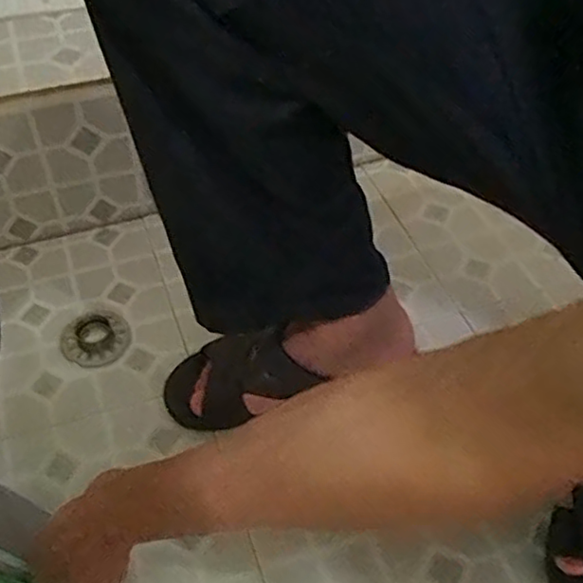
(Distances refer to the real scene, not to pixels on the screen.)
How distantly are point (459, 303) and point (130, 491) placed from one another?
477mm

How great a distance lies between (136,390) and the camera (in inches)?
24.53

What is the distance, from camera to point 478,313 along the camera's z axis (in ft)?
2.367

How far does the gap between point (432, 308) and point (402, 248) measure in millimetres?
86

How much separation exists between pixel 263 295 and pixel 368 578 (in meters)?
0.251

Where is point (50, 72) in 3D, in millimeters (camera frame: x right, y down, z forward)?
(-246, -221, 644)

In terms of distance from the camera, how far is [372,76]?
0.411 meters

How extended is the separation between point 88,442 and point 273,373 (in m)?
0.192

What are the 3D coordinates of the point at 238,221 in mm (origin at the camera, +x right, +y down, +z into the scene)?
(-42, -52, 484)

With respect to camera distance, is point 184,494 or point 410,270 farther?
point 410,270

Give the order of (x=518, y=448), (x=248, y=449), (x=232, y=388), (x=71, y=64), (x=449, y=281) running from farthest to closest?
(x=449, y=281), (x=71, y=64), (x=232, y=388), (x=248, y=449), (x=518, y=448)

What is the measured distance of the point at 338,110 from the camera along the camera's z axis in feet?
1.363

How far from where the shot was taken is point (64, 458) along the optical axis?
1.840 feet

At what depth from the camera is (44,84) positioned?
0.630m

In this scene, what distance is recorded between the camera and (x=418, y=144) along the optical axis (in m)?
0.430

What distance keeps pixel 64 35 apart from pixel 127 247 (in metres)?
0.236

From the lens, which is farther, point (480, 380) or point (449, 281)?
point (449, 281)

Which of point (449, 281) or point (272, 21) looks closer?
point (272, 21)

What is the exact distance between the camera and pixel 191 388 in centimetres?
59.9

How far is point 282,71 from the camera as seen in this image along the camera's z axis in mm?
393

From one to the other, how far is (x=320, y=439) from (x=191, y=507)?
0.092m

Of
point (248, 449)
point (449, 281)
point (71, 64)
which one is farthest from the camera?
point (449, 281)

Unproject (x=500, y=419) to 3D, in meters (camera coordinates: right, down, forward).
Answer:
(0.080, 0.050, 0.245)
